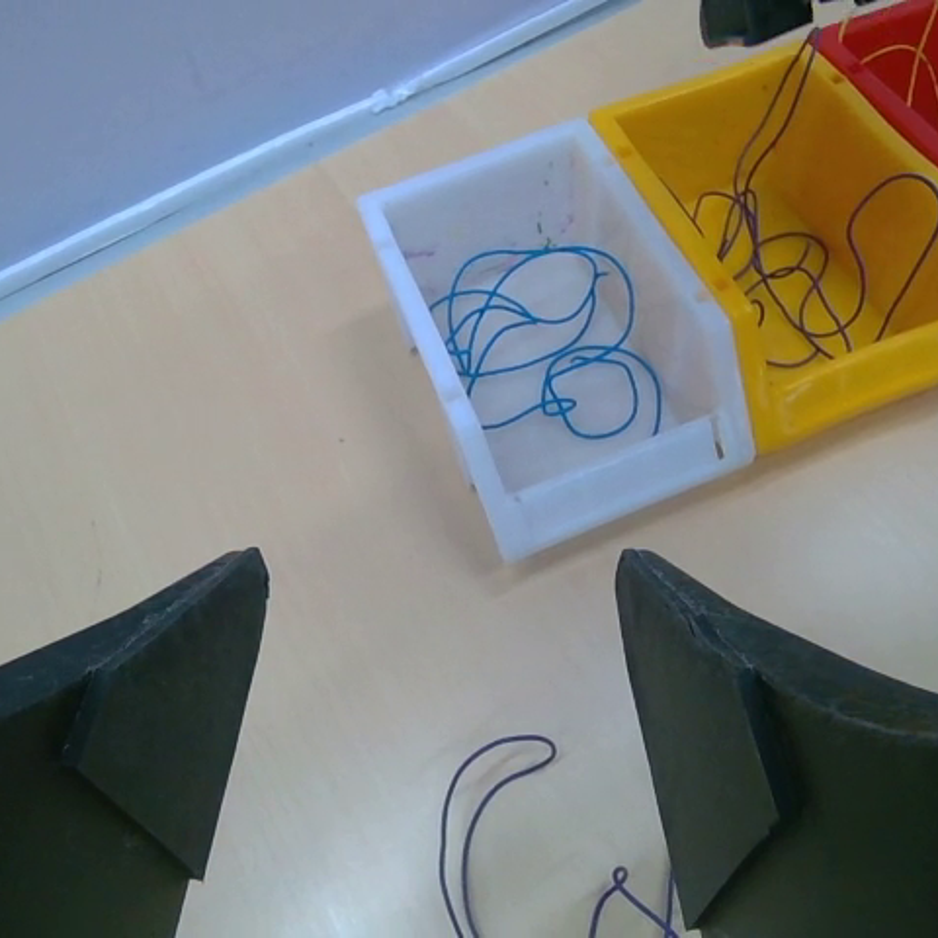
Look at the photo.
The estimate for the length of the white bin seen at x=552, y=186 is 18.3 cm.
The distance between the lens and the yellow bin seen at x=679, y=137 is 39.0 cm.
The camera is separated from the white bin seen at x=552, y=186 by 38.6 cm.
